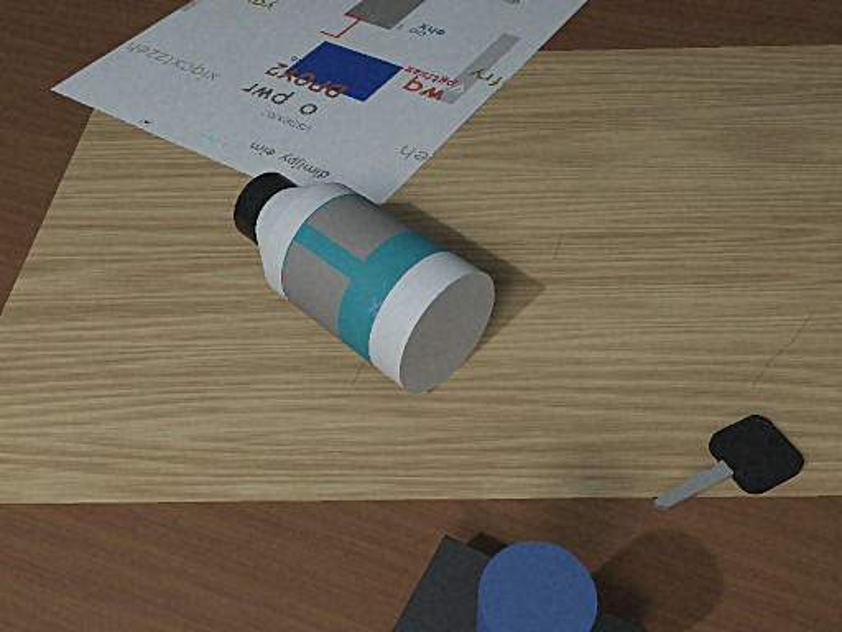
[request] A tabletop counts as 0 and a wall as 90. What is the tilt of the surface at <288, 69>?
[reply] 0°
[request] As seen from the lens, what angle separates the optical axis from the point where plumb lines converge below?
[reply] 41°
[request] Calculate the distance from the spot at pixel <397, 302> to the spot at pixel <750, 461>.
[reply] 13 centimeters
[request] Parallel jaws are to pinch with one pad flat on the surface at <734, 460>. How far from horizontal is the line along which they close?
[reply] 88°
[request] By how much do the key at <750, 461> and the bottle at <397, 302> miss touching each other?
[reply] 9 centimeters
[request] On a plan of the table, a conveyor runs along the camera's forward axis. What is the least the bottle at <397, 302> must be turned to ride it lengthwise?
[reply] 45°
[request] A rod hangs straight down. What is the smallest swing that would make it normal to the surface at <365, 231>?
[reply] 0°
